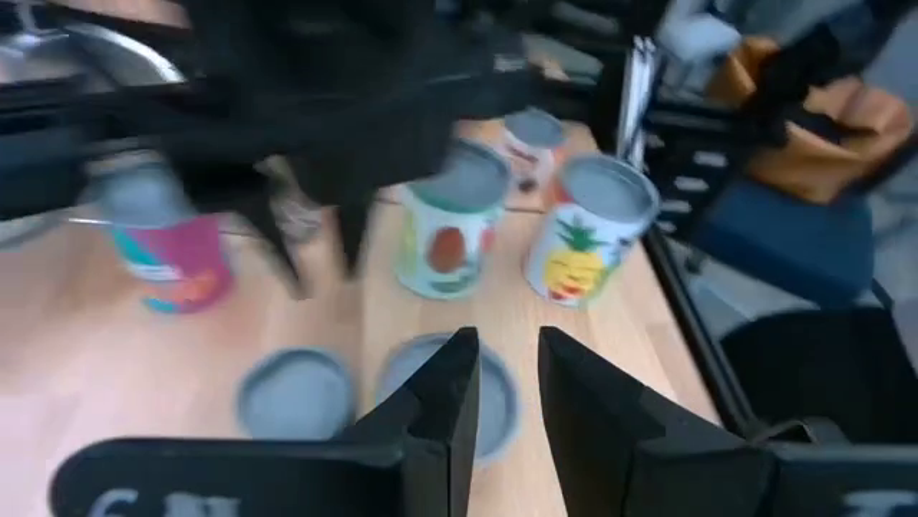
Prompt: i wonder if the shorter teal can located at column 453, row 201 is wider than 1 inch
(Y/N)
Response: Y

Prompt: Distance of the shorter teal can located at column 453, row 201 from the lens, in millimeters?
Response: About 264 millimeters

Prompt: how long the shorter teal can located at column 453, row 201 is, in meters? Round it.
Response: About 0.10 meters

